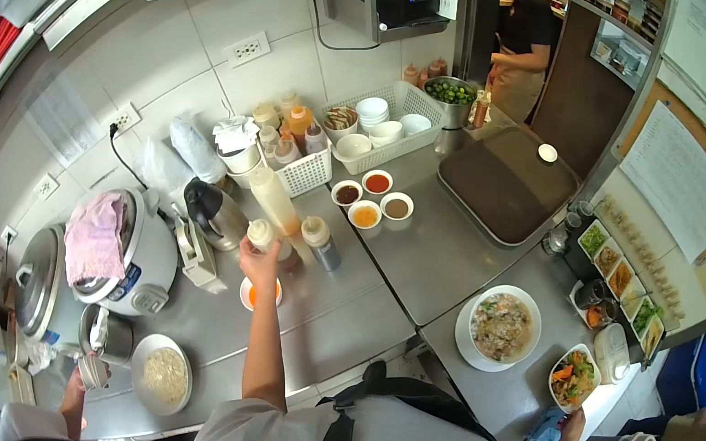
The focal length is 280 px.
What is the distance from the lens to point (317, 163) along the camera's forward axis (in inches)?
29.48

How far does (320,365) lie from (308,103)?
75.4cm

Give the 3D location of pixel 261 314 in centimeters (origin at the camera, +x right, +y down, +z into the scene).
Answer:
(-16.9, 17.3, 47.9)

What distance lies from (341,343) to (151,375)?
20.24 inches

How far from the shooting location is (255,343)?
0.441 metres

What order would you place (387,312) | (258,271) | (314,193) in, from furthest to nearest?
(314,193) → (387,312) → (258,271)

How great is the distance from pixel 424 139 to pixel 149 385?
1078 millimetres

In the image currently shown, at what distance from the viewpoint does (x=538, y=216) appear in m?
0.702

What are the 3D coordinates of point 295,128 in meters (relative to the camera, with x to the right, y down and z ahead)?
(-0.158, -0.253, 0.734)

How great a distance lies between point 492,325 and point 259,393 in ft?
1.569

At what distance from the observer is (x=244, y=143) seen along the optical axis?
0.727m

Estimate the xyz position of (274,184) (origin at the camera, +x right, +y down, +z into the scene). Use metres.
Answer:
(-0.177, -0.080, 0.610)

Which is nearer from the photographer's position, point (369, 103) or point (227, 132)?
point (227, 132)

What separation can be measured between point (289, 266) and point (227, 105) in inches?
19.11

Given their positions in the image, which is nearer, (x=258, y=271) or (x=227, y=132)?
(x=258, y=271)

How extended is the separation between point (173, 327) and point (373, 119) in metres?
0.884

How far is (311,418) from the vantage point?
0.232 m

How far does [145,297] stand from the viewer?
22.40 inches

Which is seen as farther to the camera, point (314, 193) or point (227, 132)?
point (314, 193)

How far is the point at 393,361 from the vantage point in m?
1.281

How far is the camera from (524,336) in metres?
0.488

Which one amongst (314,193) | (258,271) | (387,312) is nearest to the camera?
(258,271)

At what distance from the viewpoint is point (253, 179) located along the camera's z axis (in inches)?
23.60
